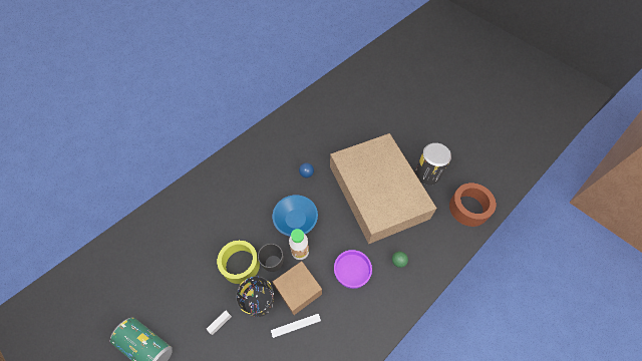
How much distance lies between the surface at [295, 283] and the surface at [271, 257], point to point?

11.4 cm.

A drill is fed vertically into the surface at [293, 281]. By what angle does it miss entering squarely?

0 degrees.

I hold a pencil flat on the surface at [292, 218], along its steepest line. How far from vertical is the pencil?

89 degrees.

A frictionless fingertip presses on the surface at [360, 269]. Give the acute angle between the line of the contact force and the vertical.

0 degrees.

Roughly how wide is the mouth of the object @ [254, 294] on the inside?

8.1 cm.

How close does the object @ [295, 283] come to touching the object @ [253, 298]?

0.8 cm.

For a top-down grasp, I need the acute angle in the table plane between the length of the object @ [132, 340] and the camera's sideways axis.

32 degrees.

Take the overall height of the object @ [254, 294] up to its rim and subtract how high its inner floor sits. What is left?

6.7 cm.

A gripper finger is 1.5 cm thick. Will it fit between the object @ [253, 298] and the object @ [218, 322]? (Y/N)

Y.

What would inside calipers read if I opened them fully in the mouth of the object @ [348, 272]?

8.6 cm.

